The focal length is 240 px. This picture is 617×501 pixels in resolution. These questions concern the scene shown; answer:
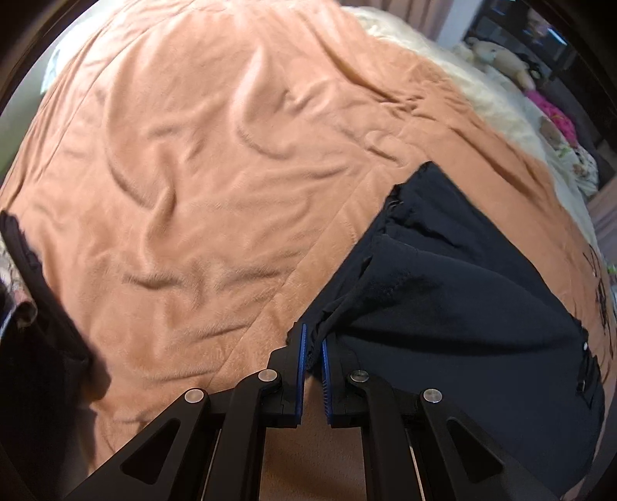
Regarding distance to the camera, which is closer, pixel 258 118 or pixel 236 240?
pixel 236 240

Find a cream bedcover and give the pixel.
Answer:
(443, 65)

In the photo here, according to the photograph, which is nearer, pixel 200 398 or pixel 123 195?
pixel 200 398

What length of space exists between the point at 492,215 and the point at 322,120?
0.771ft

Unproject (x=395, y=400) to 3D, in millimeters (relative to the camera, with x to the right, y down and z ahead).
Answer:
(27, 43, 63)

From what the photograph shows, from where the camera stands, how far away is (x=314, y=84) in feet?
0.76

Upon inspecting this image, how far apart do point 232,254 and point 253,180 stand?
0.08 meters

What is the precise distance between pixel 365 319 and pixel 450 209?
15.6cm

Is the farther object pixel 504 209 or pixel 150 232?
pixel 504 209

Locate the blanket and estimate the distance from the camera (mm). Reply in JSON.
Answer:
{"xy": [192, 192], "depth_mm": 171}

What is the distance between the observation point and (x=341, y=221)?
191mm

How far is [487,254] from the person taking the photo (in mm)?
197

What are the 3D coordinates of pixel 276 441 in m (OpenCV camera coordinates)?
(-0.020, 0.106, 0.113)

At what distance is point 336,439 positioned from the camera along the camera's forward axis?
0.12 meters

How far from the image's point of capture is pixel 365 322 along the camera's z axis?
0.15m

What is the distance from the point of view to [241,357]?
0.13 m

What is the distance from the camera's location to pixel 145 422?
9.7cm

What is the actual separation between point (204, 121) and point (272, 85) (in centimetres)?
8.8

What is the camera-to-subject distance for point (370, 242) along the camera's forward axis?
181 millimetres

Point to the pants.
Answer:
(443,301)
